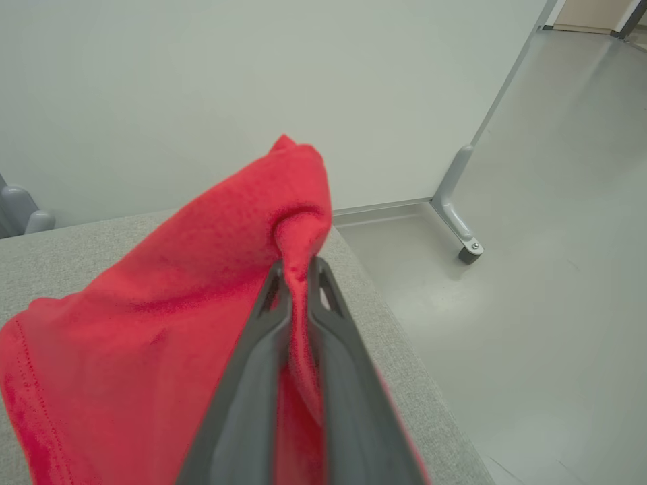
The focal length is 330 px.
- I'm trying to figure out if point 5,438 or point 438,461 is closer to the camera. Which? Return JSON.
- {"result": "point 5,438"}
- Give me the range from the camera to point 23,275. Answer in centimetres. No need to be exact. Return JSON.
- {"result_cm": 26}
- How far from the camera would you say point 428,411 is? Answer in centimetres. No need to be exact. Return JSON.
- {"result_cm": 28}
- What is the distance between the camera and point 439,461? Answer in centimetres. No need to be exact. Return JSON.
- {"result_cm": 25}
